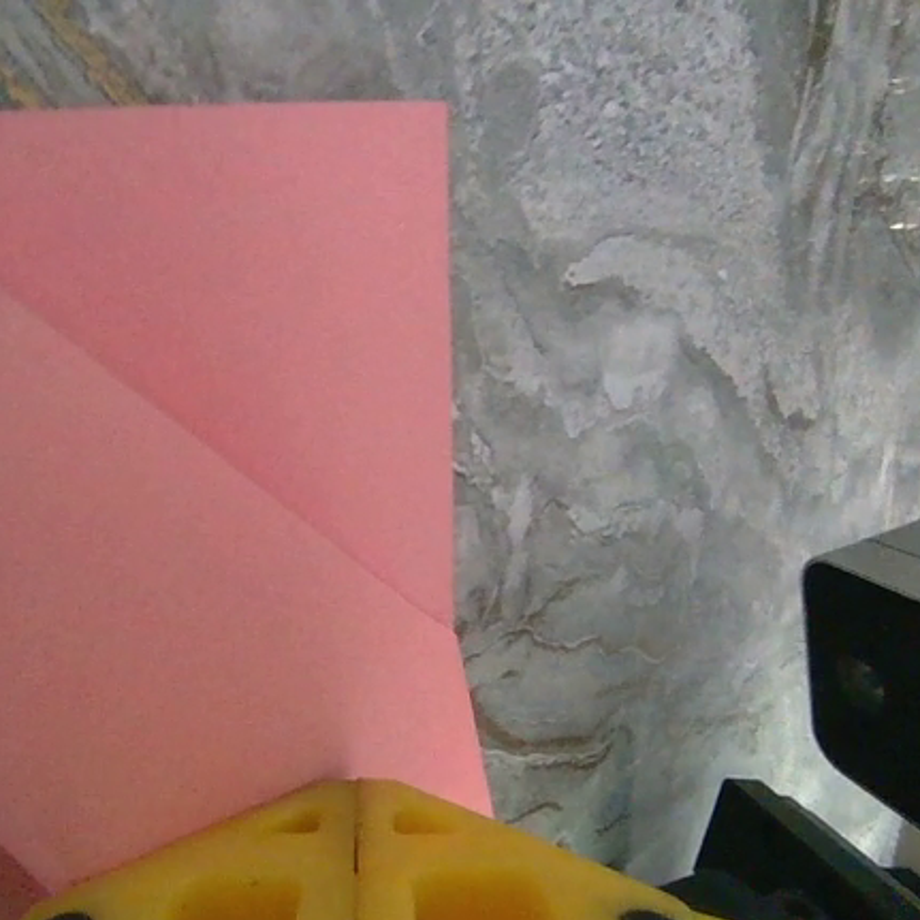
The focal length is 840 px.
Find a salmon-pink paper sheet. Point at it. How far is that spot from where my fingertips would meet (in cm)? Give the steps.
Where the fingertips would meet: pixel (351, 828), depth ≈ 9.3 cm
Salmon-pink paper sheet: pixel (45, 415), depth ≈ 5.9 cm
Forward = object depth - fingertip depth = 5.9 - 9.3 = -3.4 cm
Right of the fingertips ≈ -2.2 cm
Down from the fingertips ≈ -4.2 cm
Total distance = √(forward² + right² + down²) = √((-3.4)² + (-2.2)² + (-4.2)²) = 5.8 cm
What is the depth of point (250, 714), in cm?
7.7
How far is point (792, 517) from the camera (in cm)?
20.4
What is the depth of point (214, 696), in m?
0.074
